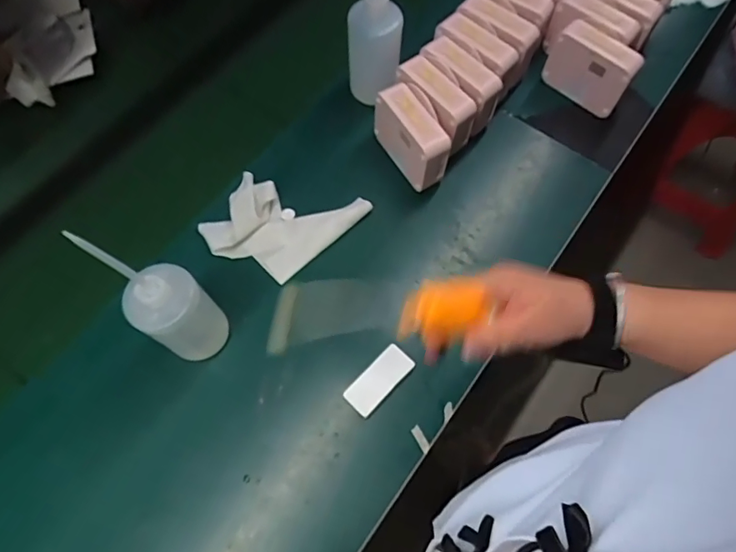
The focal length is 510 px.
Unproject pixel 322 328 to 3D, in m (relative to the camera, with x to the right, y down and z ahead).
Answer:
(-0.061, 0.070, 0.692)

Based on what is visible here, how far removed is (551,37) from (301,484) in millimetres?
736

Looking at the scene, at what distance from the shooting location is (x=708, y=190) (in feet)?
4.726

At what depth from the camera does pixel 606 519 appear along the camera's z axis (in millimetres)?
240

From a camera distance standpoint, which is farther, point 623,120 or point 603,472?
point 623,120

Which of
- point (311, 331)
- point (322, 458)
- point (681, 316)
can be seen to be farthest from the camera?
point (311, 331)

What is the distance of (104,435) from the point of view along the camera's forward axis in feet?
2.163

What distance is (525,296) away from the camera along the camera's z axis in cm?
40.4

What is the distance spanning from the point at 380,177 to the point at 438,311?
1.264 ft

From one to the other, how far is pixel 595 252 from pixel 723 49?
0.613m

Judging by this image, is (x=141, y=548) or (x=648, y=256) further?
(x=648, y=256)

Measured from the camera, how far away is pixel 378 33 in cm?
68.4

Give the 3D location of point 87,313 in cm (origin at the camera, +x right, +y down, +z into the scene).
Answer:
(-35.9, 4.8, 67.5)

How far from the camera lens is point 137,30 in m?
0.857

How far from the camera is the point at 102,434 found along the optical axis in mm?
659

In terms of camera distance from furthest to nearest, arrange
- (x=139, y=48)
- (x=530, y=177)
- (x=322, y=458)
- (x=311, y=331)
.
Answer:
(x=139, y=48) → (x=530, y=177) → (x=311, y=331) → (x=322, y=458)

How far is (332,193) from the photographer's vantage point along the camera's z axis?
738 millimetres

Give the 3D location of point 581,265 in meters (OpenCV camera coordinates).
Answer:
(0.623, -0.031, 1.474)

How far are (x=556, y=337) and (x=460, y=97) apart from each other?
40.6 centimetres

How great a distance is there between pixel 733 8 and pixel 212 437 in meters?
1.109

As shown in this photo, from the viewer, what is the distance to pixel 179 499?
657 mm

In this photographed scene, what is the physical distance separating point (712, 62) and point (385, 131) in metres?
0.721

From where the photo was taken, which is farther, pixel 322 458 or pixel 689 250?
pixel 689 250
